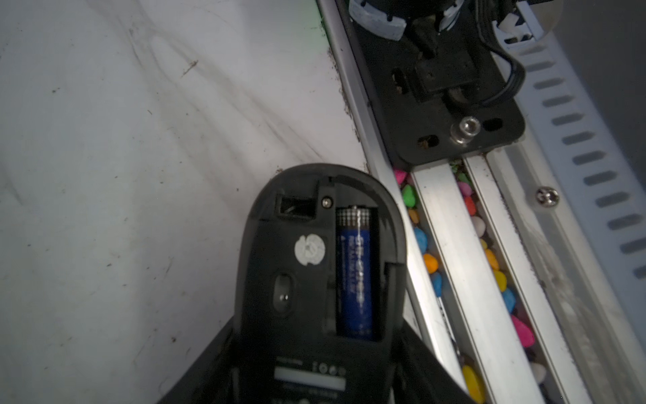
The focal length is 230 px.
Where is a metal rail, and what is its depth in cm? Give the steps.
Position in the image: (451, 244)
Edges: (445, 301), (495, 281)
Apparent size = √((495 - 445)² + (301 - 281)²) = 54 px
Actual size ≈ 2.6 cm
Depth = focal length × actual size / apparent size = 230 × 2.6 / 54 = 11.1 cm
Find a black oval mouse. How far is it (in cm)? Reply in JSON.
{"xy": [307, 252], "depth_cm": 7.0}
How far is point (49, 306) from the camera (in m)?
0.103
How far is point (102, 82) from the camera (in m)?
0.132
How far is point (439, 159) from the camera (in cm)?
11.1
